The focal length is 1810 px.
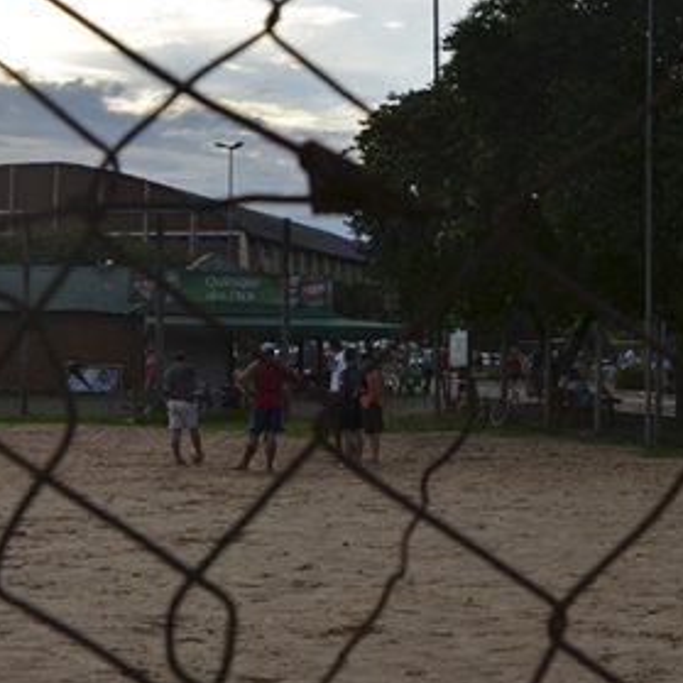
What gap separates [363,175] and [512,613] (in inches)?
286

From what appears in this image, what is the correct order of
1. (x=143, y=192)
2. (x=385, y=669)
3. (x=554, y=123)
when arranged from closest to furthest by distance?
(x=143, y=192) → (x=385, y=669) → (x=554, y=123)

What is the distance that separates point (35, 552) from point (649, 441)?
43.8 ft

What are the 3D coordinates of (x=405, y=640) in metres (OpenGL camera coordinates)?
(0.26, -1.21, -7.49)

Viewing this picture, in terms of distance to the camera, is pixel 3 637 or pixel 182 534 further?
pixel 182 534

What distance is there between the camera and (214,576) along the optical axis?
9.68 m

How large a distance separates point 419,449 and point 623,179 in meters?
4.34

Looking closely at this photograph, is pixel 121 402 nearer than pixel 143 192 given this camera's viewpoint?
No

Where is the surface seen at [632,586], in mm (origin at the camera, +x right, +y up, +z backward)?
(1477, -1241, -9196)

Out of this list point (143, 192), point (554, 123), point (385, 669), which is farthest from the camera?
point (554, 123)

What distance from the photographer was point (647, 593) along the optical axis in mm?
8965

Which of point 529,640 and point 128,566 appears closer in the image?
point 529,640

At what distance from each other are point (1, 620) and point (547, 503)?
752 centimetres

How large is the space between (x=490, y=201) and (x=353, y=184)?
227 millimetres

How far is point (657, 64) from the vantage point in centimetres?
185

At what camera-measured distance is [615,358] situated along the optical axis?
135 feet

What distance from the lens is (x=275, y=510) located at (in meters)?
13.2

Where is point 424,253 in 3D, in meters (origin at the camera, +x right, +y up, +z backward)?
(1.09, 1.15, -23.71)

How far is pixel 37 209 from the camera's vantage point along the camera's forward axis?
3.85ft

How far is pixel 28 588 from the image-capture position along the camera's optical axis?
9.28m

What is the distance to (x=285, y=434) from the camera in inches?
999

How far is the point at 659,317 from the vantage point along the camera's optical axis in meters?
24.9

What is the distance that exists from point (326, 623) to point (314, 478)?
9.16 metres
